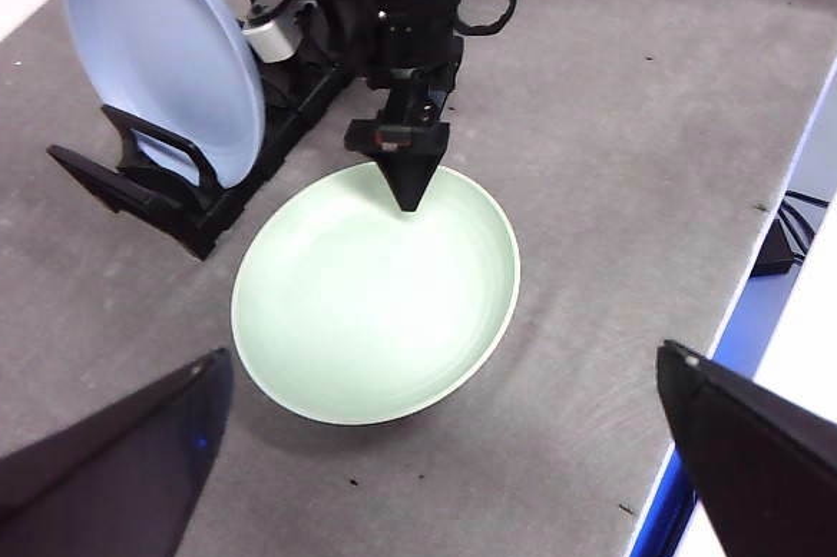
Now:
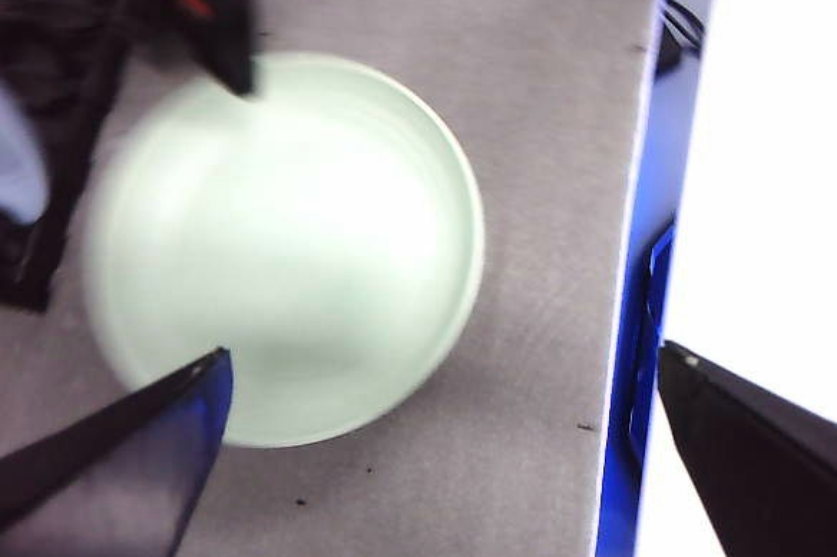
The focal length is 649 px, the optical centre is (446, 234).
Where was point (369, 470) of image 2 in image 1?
[421, 476]
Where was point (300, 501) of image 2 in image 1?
[353, 481]
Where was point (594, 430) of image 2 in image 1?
[632, 514]
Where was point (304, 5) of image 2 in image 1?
[490, 95]
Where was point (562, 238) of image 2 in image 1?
[650, 339]
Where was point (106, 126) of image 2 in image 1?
[304, 139]
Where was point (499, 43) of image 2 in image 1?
[642, 169]
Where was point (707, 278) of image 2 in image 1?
hidden
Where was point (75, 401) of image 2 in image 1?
[199, 338]
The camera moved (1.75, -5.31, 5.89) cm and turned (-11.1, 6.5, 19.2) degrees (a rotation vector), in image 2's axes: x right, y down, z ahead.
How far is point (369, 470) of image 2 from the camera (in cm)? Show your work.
In image 1: (421, 476)
Lens distortion: small
Without the rotation = (421, 476) rotated by (11.1, -6.5, -19.2) degrees = (408, 351)
Parallax in y = 351 - 470 = -119 px
Pixels from centre = 351 - 234 = 117 px
Depth = (focal length * move down - pixels from centre * move ahead) / parallax = (649 * (-5.31) - 117 * 5.89) / (-119) = (-3446.19 - 689.13) / (-119) = -4135.32 / (-119) = 34.8 cm
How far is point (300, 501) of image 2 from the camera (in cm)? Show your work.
In image 1: (353, 481)
Lens distortion: small
Without the rotation = (353, 481) rotated by (11.1, -6.5, -19.2) degrees = (348, 378)
Parallax in y = 378 - 501 = -123 px
Pixels from centre = 378 - 234 = 144 px
Depth = (focal length * move down - pixels from centre * move ahead) / parallax = (649 * (-5.31) - 144 * 5.89) / (-123) = (-3446.19 - 848.16) / (-123) = -4294.35 / (-123) = 34.9 cm
